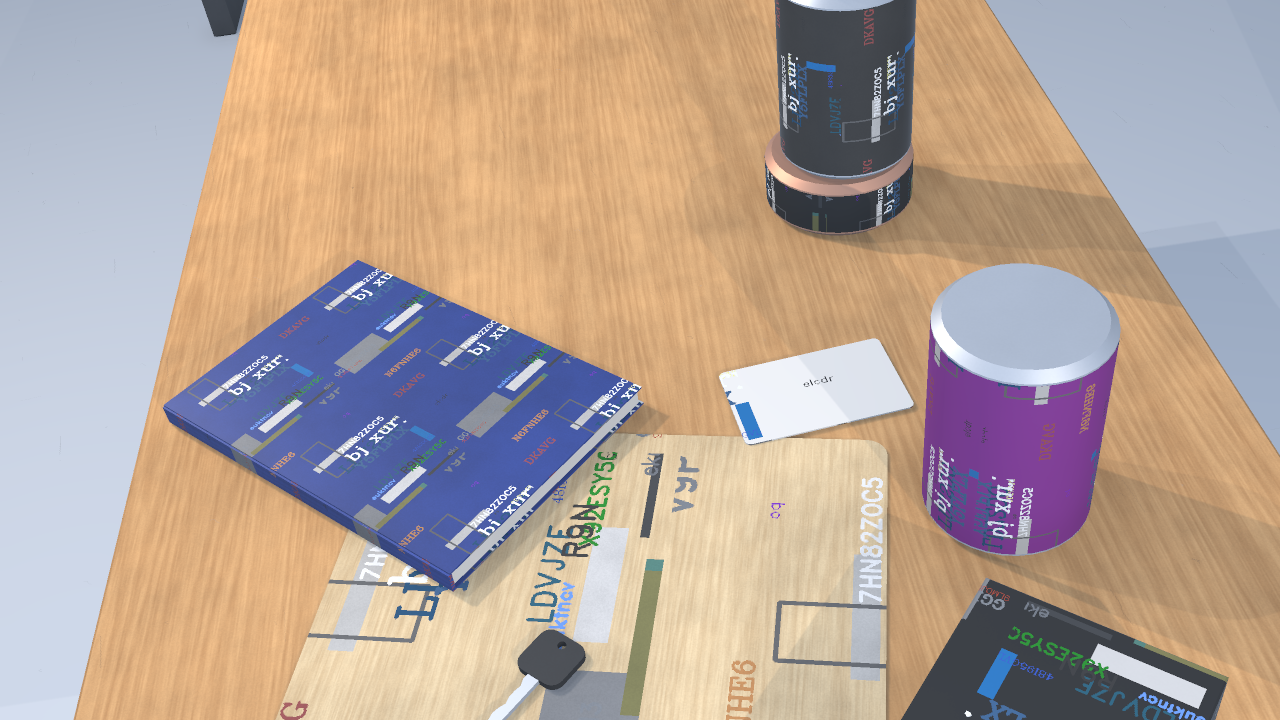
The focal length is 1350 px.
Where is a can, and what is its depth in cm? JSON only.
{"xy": [1016, 406], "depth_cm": 52.9}
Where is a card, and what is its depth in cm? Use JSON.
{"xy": [814, 391], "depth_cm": 67.9}
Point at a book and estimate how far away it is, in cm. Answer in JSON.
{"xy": [406, 418], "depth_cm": 67.9}
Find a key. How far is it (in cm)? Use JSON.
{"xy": [543, 668], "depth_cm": 56.9}
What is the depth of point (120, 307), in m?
2.03
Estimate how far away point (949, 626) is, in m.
0.57
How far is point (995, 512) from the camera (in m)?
0.57
